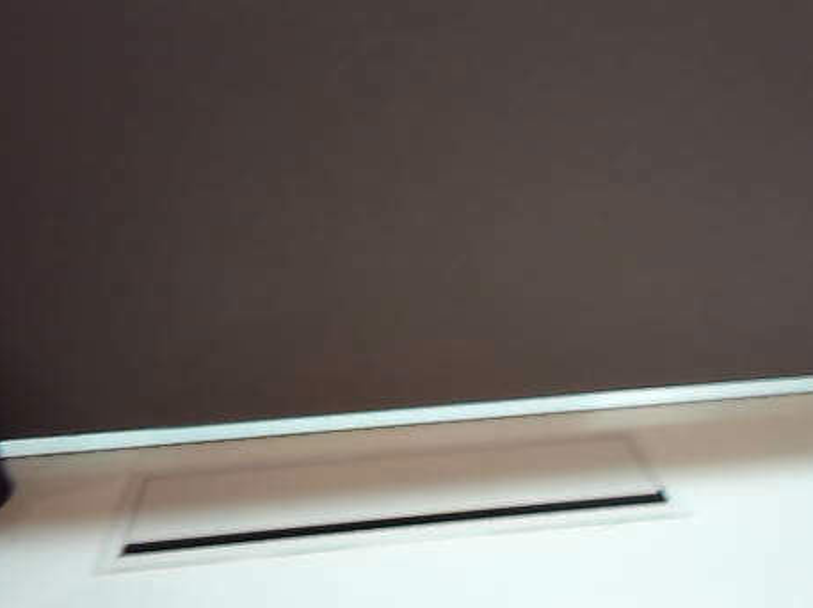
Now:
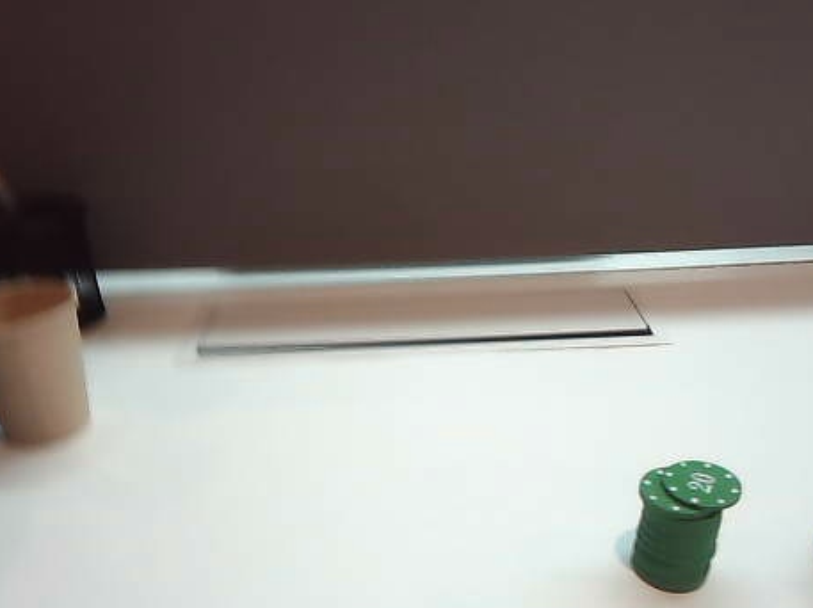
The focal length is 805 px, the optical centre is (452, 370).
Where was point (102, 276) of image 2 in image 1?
[4, 444]
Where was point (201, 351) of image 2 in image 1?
[128, 546]
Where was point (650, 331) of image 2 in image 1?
[661, 496]
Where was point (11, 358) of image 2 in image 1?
out of view
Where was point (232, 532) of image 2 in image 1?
out of view
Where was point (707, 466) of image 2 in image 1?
out of view
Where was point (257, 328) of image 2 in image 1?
[196, 506]
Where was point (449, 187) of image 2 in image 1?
[420, 328]
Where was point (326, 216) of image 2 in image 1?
[278, 364]
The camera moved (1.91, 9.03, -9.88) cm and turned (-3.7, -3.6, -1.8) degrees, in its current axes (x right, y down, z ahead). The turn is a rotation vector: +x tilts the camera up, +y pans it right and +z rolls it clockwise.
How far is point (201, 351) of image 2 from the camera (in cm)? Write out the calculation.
Match in image 1: (128, 546)
Lens distortion: small
Without the rotation = (128, 546) rotated by (3.7, 3.6, 1.8) degrees = (184, 480)
Shift in y = 480 - 351 = 129 px
Pixels from centre = 480 - 370 = 110 px
Depth = (focal length * move down - pixels from centre * move ahead) / shift = (805 * 9.03 - 110 * (-9.88)) / 129 = (7269.15 - (-1086.8)) / 129 = 8355.95 / 129 = 64.8 cm
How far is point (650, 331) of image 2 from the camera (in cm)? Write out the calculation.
Match in image 1: (661, 496)
Lens distortion: small
Without the rotation = (661, 496) rotated by (3.7, 3.6, 1.8) degrees = (711, 452)
Shift in y = 452 - 331 = 121 px
Pixels from centre = 452 - 370 = 82 px
Depth = (focal length * move down - pixels from centre * move ahead) / shift = (805 * 9.03 - 82 * (-9.88)) / 121 = (7269.15 - (-810.16)) / 121 = 8079.31 / 121 = 66.8 cm
